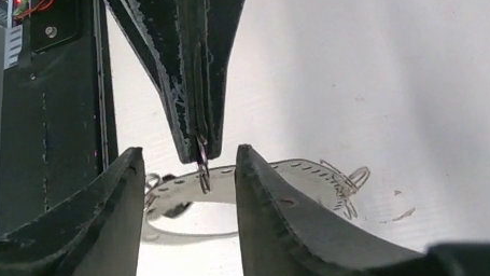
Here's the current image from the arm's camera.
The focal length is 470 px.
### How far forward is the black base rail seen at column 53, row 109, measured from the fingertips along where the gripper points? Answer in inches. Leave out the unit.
9.2

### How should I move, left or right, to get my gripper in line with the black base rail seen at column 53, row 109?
left

